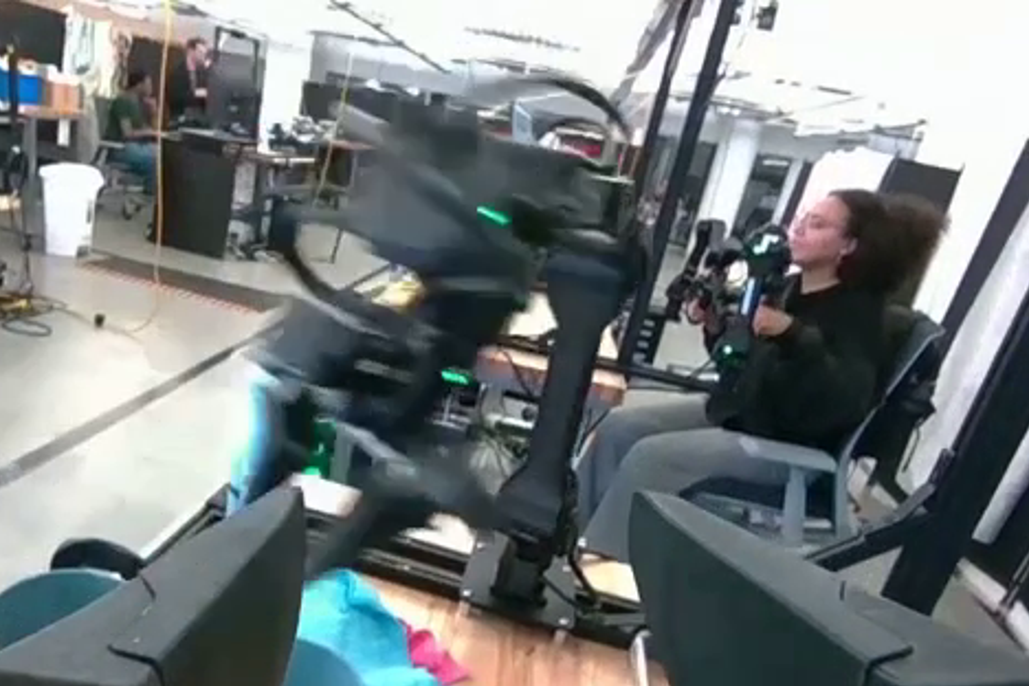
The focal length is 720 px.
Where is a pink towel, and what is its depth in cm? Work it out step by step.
Location: (429, 649)
Edges: (402, 627), (453, 682)
Apparent size = √((453 - 402)² + (682 - 627)²) = 75 px
True size ≈ 7.0 cm
Depth = focal length × true size / apparent size = 720 × 7.0 / 75 = 67.2 cm
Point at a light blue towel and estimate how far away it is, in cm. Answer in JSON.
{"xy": [350, 625], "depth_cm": 64.6}
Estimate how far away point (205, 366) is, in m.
3.897
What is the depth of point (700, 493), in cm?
189.1
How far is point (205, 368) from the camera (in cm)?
386.1
